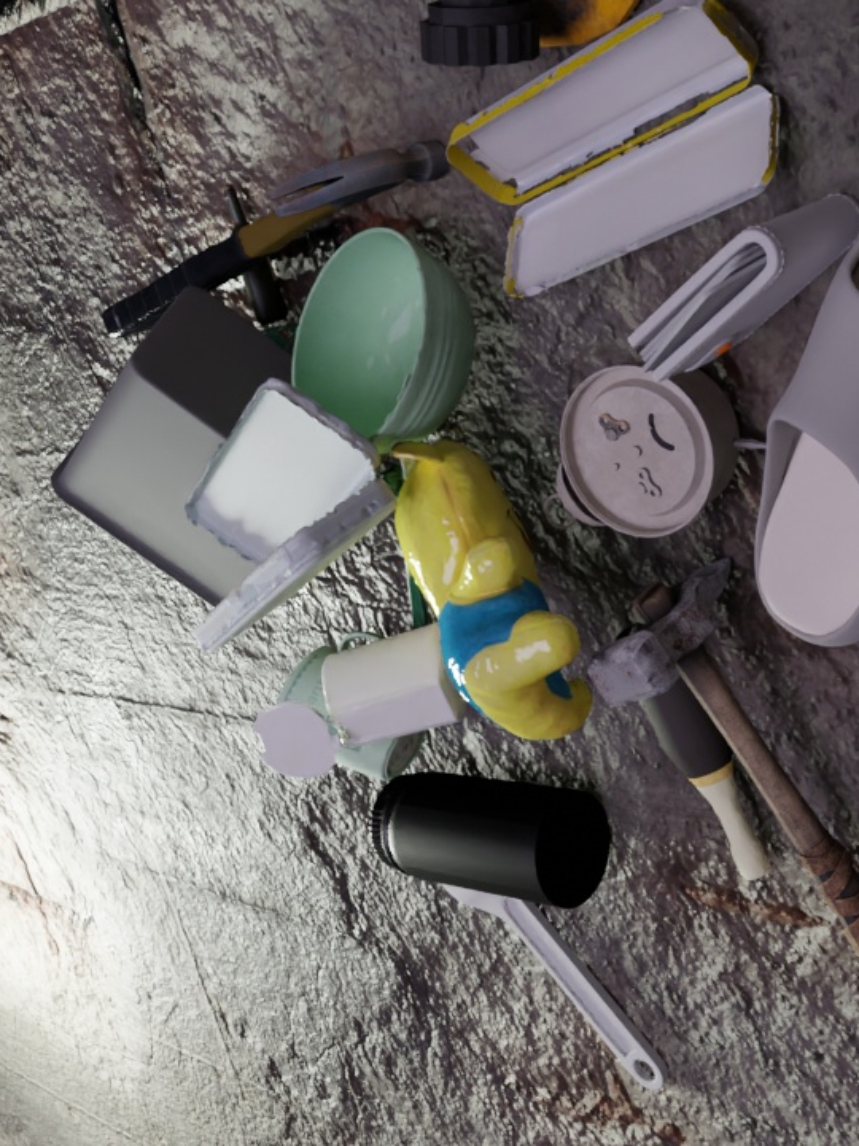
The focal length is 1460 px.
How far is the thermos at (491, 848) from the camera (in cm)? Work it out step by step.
Opposite edges: (370, 816), (610, 853)
Real size parallel to the image plane ≈ 18.7 cm
Size in pixels = √((610 − 370)² + (853 − 816)²) = 243 px
Distance from the camera = focal length × real size ÷ size in pixels = 1460 × 18.7 ÷ 243 = 112.4 cm
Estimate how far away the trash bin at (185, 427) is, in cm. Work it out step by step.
Opposite edges: (275, 339), (129, 549)
Real size parallel to the image plane ≈ 19.1 cm
Size in pixels = √((275 − 129)² + (549 − 339)²) = 256 px
Distance from the camera = focal length × real size ÷ size in pixels = 1460 × 19.1 ÷ 256 = 108.9 cm
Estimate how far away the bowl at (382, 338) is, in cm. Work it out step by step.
Opposite edges: (439, 260), (328, 413)
Real size parallel to the image plane ≈ 12.6 cm
Size in pixels = √((439 − 328)² + (413 − 260)²) = 189 px
Distance from the camera = focal length × real size ÷ size in pixels = 1460 × 12.6 ÷ 189 = 97.3 cm
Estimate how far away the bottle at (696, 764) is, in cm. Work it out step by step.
Opposite edges: (660, 691), (769, 868)
Real size parallel to the image plane ≈ 13.6 cm
Size in pixels = √((769 − 660)² + (868 − 691)²) = 208 px
Distance from the camera = focal length × real size ÷ size in pixels = 1460 × 13.6 ÷ 208 = 95.5 cm
